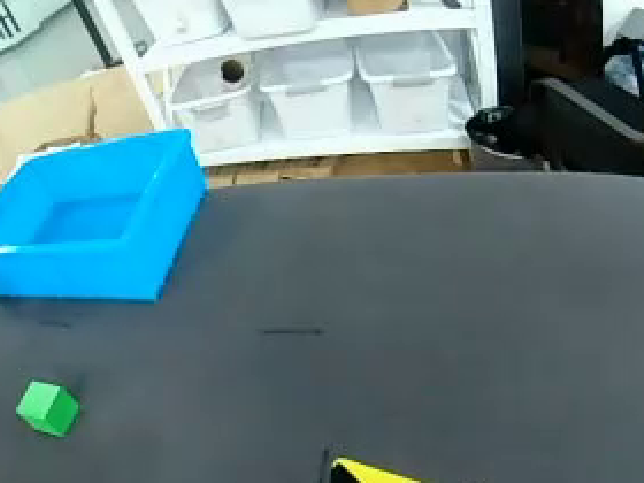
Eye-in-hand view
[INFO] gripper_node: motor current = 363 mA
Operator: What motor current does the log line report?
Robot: The log line reports a motor current of 363 mA.
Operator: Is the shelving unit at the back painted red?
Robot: No, the shelving unit at the back is white.
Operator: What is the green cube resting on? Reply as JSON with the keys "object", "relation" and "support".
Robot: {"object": "green cube", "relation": "on", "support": "dark grey table"}
Operator: Taking depth into account, what's the distance between the spot at pixel (221, 447) and the spot at pixel (270, 387)?
Robot: around 2.0 inches
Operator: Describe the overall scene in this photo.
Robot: A dark grey tabletop fills most of the view, with an open blue bin on the left and a green cube nearer the camera. Behind the table is a white shelving unit holding pale plastic tubs, with cardboard to its left and dark items to its right. Part of something yellow and black shows at the bottom edge.
Operator: In three-dimensional space, how far apart are the spot at pixel (240, 83) and the green cube at (51, 412)?
Robot: around 54.0 inches
